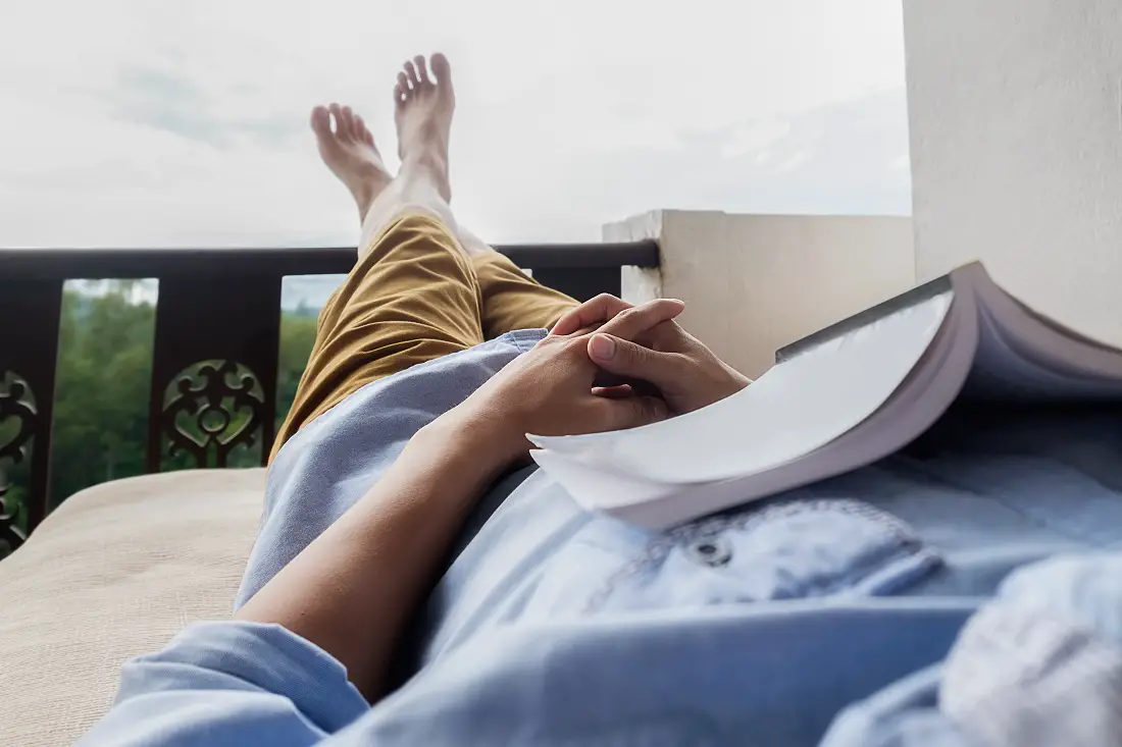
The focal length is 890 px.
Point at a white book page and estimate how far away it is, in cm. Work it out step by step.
Pixel: (770, 409)
Endpoints: (548, 469), (945, 318)
Span in pixels = sqrt((945 - 548)^2 + (469 - 318)^2) = 425 px
Actual span ≈ 14.6 cm
Distance = focal length * actual span / span in pixels = 890 * 14.6 / 425 = 30.6 cm
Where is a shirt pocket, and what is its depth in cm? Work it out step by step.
Pixel: (750, 558)
Endpoints: (545, 586), (934, 552)
Span in pixels = sqrt((934 - 545)^2 + (586 - 552)^2) = 390 px
Actual span ≈ 11.5 cm
Distance = focal length * actual span / span in pixels = 890 * 11.5 / 390 = 26.2 cm
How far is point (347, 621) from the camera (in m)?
0.33
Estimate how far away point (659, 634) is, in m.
0.24
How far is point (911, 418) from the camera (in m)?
0.28
